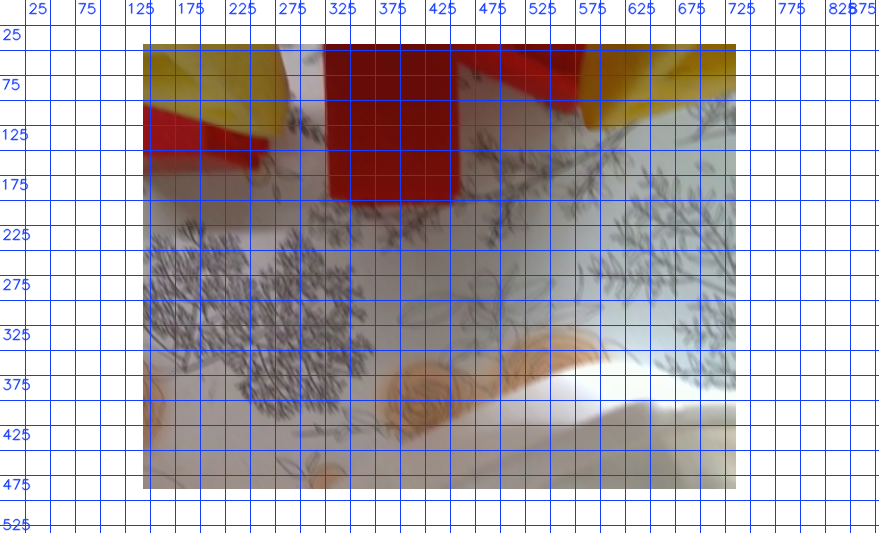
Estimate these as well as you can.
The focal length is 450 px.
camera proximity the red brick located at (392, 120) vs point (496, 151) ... The red brick located at (392, 120)
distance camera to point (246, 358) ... 5.7 inches
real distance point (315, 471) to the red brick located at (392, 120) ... 4.5 inches
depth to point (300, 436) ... 5.7 inches
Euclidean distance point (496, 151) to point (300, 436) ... 4.4 inches
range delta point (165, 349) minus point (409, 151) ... 1.4 inches
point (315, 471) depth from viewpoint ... 5.8 inches
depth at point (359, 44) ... 4.1 inches
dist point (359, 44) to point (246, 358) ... 3.9 inches
